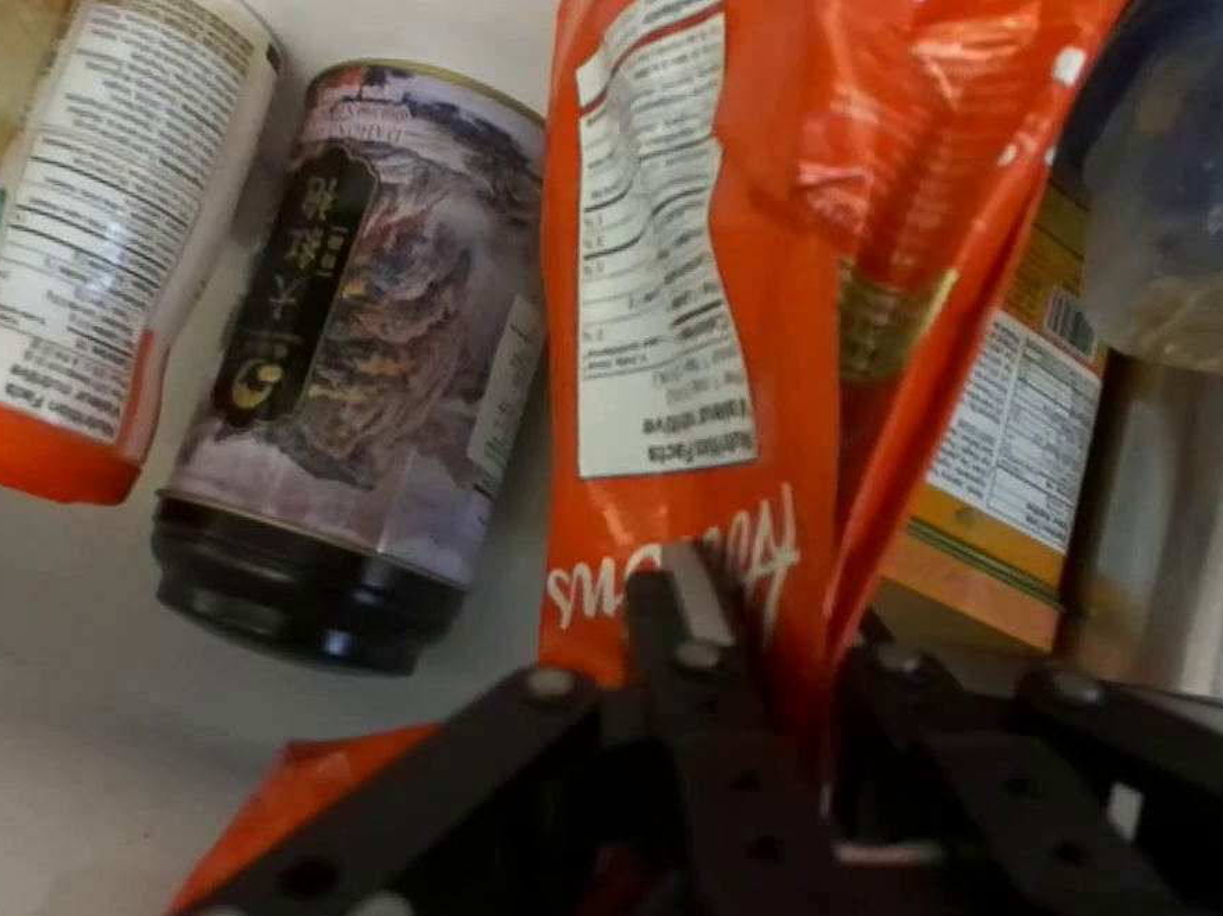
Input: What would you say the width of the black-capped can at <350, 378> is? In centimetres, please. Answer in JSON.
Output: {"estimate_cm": 8.5}
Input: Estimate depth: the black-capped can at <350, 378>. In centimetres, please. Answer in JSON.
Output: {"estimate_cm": 26.4}
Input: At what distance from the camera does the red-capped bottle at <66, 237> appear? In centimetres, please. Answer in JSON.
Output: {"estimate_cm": 24.4}
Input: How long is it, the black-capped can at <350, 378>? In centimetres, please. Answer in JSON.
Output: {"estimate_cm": 16.4}
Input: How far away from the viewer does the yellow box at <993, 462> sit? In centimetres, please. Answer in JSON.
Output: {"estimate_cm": 22.9}
